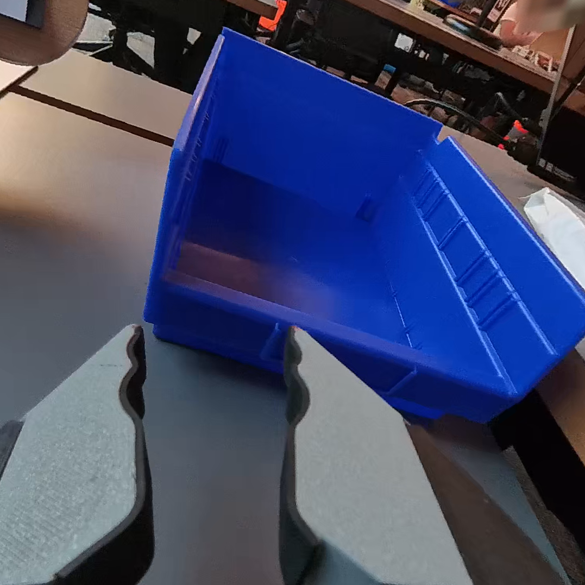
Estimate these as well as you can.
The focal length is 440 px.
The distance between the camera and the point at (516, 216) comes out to 0.317m.
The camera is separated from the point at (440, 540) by 0.068m.
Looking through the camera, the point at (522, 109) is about 1.881m away.
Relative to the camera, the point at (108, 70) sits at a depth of 0.529m.
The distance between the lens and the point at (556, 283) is 0.265m.
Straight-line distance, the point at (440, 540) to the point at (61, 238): 0.272m.
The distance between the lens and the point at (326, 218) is 0.459m.
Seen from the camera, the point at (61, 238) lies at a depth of 0.267m.
